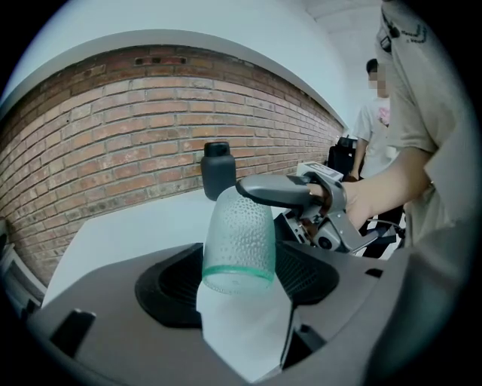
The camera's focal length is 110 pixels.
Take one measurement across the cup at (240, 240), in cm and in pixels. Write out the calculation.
True span ≈ 5.7 cm
Edges: (205, 240), (275, 240)
Span in the image = 275 - 205 = 70 px
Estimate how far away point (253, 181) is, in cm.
10.8
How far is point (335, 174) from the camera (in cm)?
15.0
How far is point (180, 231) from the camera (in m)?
0.29
